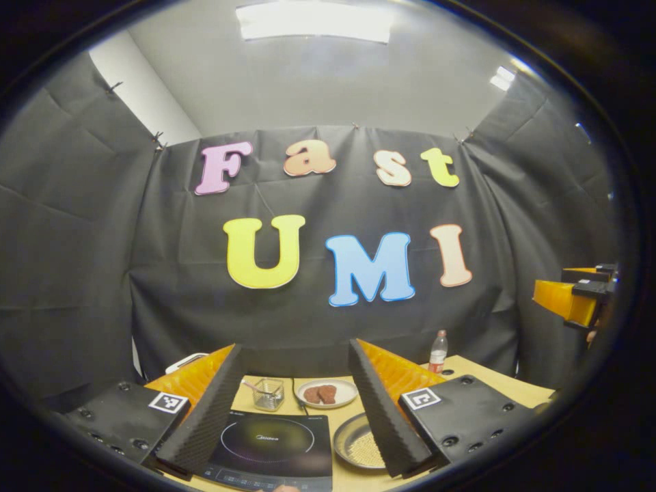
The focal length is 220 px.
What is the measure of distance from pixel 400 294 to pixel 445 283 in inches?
9.57

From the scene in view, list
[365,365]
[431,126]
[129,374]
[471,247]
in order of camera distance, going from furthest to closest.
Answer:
[431,126] > [471,247] > [129,374] > [365,365]

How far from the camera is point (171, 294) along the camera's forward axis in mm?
785

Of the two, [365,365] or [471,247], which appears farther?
[471,247]

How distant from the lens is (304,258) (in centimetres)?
91.5

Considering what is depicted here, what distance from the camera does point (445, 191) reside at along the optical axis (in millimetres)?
1074

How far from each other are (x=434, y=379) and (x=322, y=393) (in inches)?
29.39

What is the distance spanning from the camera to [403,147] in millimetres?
1162

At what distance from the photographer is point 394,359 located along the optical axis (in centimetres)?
11.2

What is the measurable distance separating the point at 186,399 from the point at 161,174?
1.426 m

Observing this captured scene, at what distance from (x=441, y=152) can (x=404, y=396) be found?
1529 millimetres

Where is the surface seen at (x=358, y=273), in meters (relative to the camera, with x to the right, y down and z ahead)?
(0.132, 0.133, 0.923)

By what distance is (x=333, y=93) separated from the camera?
2011 mm

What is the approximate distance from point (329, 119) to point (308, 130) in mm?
1679

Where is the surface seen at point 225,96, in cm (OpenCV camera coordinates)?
(-118.5, -223.6, 194.8)

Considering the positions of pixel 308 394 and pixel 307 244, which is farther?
pixel 307 244

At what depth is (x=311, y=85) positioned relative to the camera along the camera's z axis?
192.1 centimetres

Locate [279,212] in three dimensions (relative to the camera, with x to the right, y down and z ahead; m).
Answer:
(-0.219, -0.172, 0.964)

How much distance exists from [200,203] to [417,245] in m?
1.082

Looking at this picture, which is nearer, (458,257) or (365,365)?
(365,365)

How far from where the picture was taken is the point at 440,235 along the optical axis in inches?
38.68

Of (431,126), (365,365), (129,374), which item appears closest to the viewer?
(365,365)

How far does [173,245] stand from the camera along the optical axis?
0.853 metres
